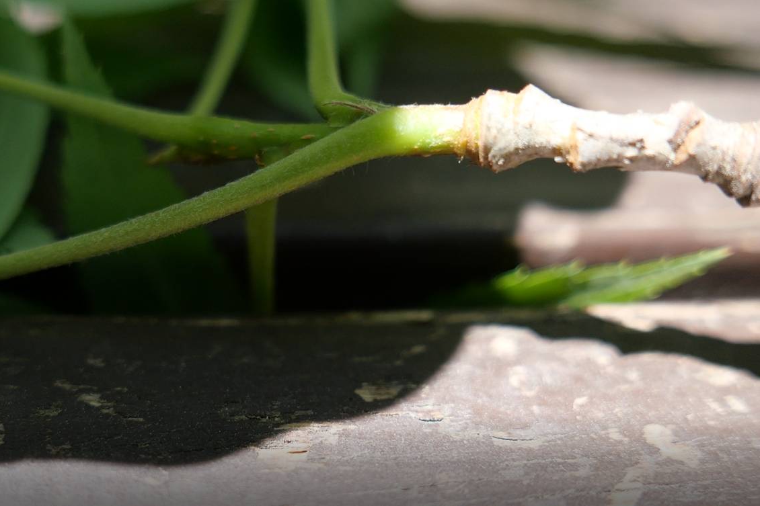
The green leaf at (x=587, y=283) lies at roughly 15.1 cm from the camera.
